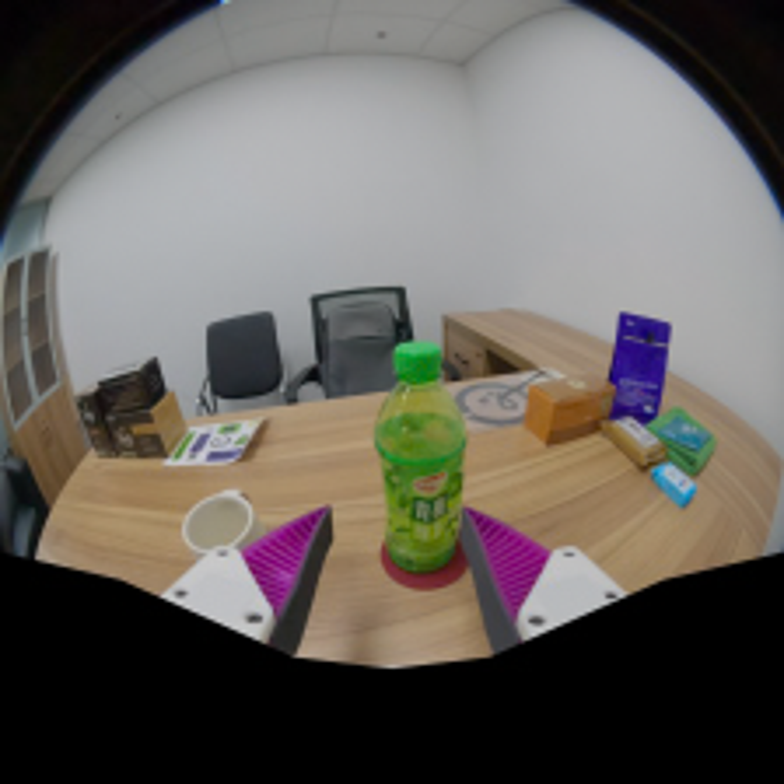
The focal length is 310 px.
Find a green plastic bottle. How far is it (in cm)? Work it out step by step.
Position in the image: (421, 460)
Edges: (379, 458), (463, 458)
Apparent size = 463 - 379 = 84 px
Actual size ~ 5.3 cm
Depth = focal length * actual size / apparent size = 310 * 5.3 / 84 = 19.6 cm
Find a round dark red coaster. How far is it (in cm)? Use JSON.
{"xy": [425, 579], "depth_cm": 23.9}
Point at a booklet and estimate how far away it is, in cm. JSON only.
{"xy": [215, 442], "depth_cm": 47.4}
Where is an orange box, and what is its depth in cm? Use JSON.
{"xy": [568, 411], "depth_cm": 39.6}
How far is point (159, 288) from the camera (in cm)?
129.3
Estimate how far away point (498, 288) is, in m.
1.619
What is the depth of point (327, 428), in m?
0.512
